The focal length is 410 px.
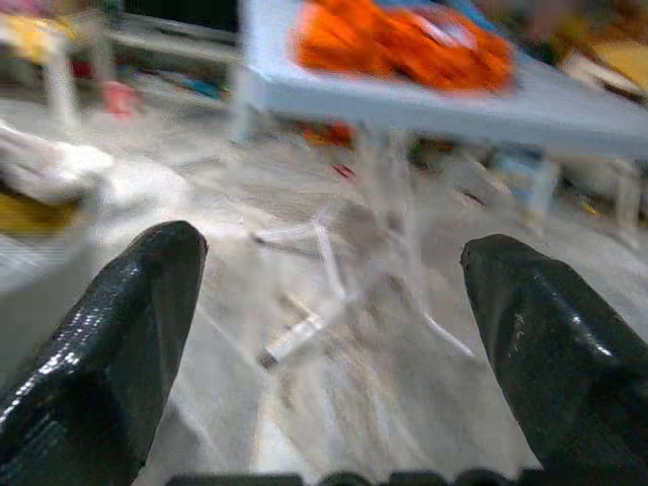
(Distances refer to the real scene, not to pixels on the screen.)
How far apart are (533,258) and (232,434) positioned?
96.8 cm

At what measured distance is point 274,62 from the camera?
53.9 cm

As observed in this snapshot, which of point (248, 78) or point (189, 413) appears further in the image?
point (189, 413)

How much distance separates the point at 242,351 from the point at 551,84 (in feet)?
3.13

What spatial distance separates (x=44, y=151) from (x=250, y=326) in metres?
0.77

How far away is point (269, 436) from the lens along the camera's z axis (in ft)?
3.01

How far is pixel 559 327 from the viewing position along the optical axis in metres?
0.07

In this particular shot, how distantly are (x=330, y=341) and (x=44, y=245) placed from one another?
32.10 inches

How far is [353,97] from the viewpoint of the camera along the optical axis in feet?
1.65

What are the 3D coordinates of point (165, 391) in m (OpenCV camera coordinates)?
(-0.030, 0.029, 0.078)

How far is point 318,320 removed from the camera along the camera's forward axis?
4.030 feet

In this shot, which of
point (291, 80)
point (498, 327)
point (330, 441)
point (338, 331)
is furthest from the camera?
point (338, 331)

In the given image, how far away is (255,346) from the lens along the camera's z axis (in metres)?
1.11

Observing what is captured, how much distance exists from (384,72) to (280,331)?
810 mm

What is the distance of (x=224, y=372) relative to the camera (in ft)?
3.37

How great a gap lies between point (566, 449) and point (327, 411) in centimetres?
99.6

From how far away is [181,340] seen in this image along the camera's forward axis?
8.6 cm

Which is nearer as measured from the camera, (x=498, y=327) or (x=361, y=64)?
(x=498, y=327)

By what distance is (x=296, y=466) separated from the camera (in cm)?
87.7

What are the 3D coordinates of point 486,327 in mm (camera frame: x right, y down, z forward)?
(35, 20, 89)

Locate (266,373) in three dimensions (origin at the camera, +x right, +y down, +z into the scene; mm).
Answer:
(-147, 344, 1042)

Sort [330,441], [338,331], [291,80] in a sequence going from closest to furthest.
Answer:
[291,80]
[330,441]
[338,331]

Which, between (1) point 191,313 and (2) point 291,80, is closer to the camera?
(1) point 191,313
